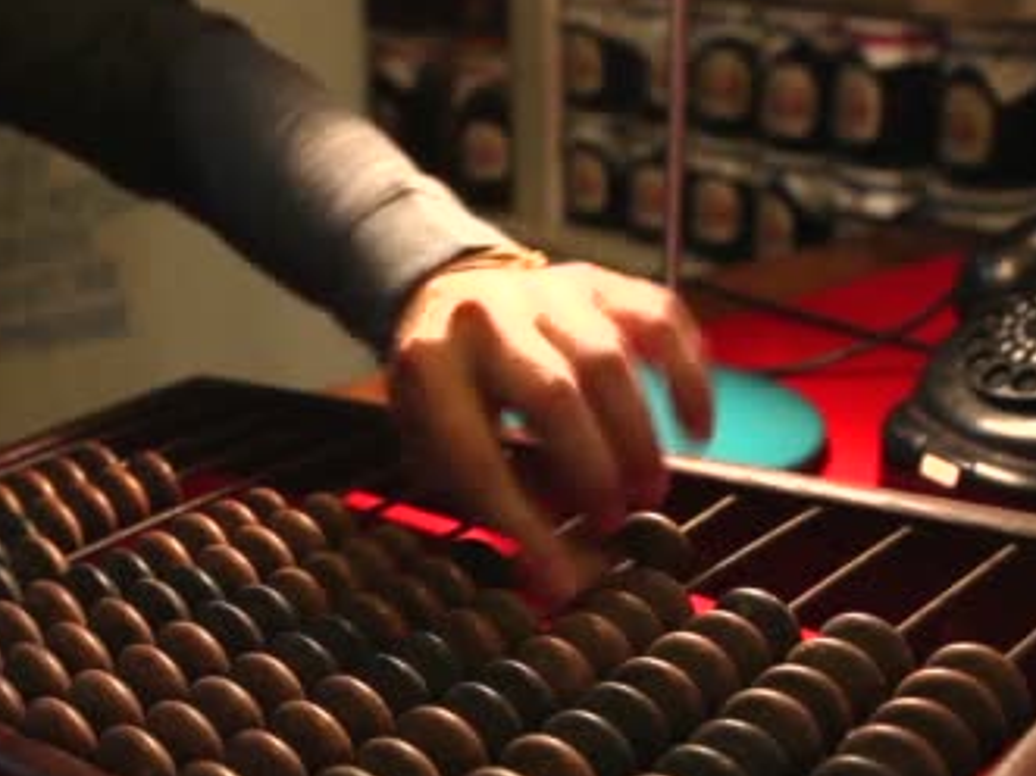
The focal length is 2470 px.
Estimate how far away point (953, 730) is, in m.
0.808
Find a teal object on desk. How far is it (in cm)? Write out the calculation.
Position in the image: (740, 420)
Edges: (511, 414), (824, 433)
Span in the image = √((824 - 511)² + (433 - 414)²) = 314 px
Real span ≈ 15.2 cm
Distance from the camera = focal length × real span / span in the image = 2470 × 15.2 / 314 = 119.6 cm
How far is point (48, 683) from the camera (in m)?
0.904
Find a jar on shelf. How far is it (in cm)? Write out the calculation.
Position in the image: (1003, 104)
Edges: (987, 186), (1018, 20)
Span in the image = √((1018 - 987)² + (186 - 20)²) = 169 px
Real span ≈ 11.0 cm
Distance from the camera = focal length × real span / span in the image = 2470 × 11.0 / 169 = 160.8 cm
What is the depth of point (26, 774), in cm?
81.7
